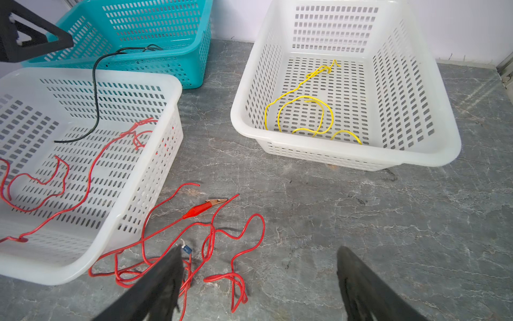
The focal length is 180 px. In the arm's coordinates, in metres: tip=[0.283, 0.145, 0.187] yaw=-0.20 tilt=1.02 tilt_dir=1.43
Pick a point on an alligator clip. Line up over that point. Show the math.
Alligator clip: pixel (200, 209)
Going straight down, the gripper lands at: (269, 266)
Error right in the picture ≈ -0.100 m
Error up in the picture ≈ 0.069 m
Picture right, in the arm's axes = (cos(yaw), sin(yaw)) = (cos(-0.20), sin(-0.20)) = (0.980, -0.199)
Picture up, in the arm's axes = (-sin(yaw), cos(yaw)) = (0.199, 0.980)
Move = error right × picture right + error up × picture up = -0.100 × (0.980, -0.199) + 0.069 × (0.199, 0.980) = (-0.084, 0.088) m
Target = tip + move = (0.283, 0.145) + (-0.084, 0.088) = (0.199, 0.233) m
Distance to move = √((-0.084)² + 0.088²) = 0.122 m
Already lined up (within 0.02 m)? 0.122 ≥ 0.02, so no
